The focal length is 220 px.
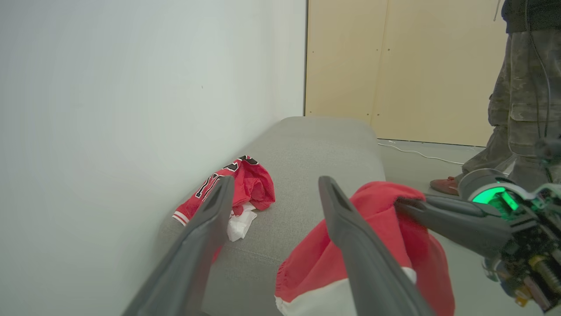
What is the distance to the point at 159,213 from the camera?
551 mm

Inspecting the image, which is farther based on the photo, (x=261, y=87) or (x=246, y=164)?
(x=261, y=87)

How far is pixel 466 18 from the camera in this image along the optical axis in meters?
1.344

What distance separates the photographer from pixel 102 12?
35.7cm

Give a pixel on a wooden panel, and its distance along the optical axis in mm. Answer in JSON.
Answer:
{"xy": [394, 66], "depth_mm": 1573}

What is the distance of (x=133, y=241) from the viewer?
0.488 m

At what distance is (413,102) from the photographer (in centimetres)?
164.0

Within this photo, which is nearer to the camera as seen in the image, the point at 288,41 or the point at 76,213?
the point at 76,213

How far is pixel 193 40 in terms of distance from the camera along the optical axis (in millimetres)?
578

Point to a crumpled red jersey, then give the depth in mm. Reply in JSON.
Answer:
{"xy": [245, 184], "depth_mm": 426}

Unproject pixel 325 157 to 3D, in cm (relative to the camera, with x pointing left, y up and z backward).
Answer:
(-14.0, -1.7, -67.8)

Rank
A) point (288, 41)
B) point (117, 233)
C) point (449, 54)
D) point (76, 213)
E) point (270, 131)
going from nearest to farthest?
point (76, 213)
point (117, 233)
point (270, 131)
point (288, 41)
point (449, 54)

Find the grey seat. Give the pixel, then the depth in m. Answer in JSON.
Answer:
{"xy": [315, 149], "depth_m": 0.728}

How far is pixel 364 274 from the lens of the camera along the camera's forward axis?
6.5 cm

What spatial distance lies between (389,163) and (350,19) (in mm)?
1066

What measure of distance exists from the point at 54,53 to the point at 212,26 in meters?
0.427

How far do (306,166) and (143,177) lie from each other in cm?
41.7

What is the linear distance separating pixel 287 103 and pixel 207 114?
82.3 centimetres

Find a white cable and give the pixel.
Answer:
[429,157]

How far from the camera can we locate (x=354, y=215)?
8.1 centimetres

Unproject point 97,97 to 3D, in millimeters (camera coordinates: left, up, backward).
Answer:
(336, 101, -375)
